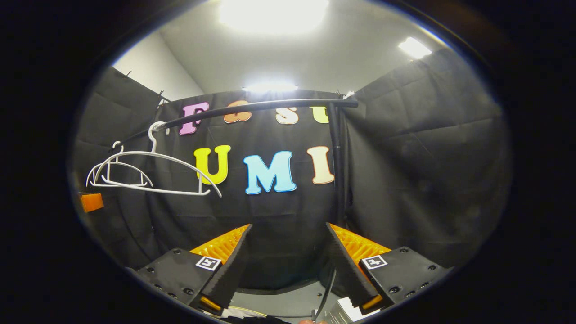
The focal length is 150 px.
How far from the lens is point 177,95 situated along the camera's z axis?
5.537 ft

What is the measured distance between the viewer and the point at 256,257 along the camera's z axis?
76.4cm

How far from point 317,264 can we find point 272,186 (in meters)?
0.844

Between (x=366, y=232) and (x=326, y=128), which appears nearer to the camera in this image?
(x=366, y=232)

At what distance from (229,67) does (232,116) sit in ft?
6.370

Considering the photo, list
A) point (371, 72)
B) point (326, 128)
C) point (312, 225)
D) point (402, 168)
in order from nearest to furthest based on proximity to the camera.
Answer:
point (402, 168)
point (312, 225)
point (326, 128)
point (371, 72)

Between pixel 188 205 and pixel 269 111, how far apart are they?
1003 millimetres

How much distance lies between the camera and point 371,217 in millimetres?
710

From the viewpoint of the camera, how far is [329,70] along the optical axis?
2.037 meters

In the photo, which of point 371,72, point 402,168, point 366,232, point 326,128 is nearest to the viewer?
point 402,168

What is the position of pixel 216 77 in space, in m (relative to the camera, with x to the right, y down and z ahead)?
(-1.474, -2.012, 2.114)

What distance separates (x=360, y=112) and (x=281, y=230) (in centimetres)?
110.3

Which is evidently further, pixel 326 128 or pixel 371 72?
pixel 371 72

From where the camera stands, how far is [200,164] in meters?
0.905

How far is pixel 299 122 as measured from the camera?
1.073 m

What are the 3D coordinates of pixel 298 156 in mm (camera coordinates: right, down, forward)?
(66, -66, 992)

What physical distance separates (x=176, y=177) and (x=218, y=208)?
1.336 feet

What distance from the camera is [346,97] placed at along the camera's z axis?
3.798ft

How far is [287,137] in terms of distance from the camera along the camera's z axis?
103.2 centimetres

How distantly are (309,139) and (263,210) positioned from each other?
649 millimetres

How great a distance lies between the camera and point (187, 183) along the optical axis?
2.668 feet

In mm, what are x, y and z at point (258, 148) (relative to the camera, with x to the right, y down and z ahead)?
(-218, -135, 992)

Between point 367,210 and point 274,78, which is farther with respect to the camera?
point 274,78
